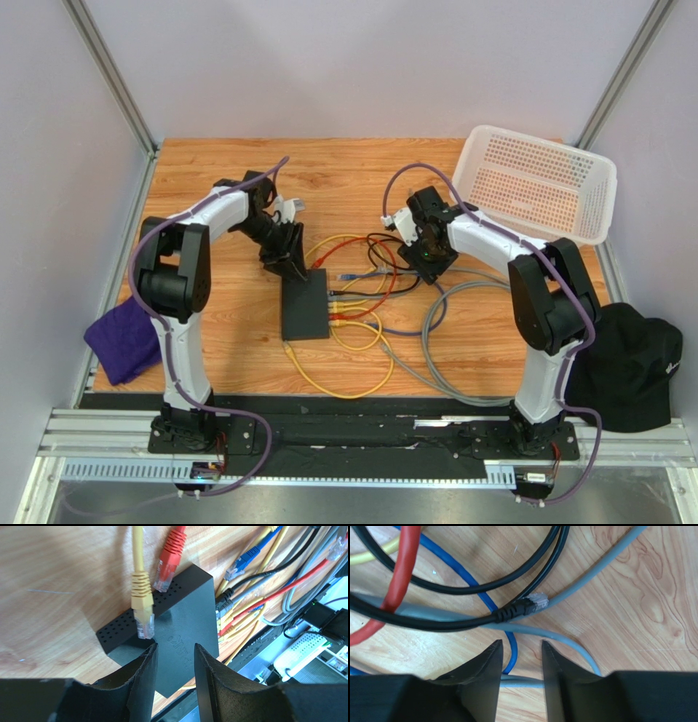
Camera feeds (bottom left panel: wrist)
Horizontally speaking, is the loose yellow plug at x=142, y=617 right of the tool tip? No.
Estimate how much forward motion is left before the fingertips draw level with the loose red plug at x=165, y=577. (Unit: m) 0.029 m.
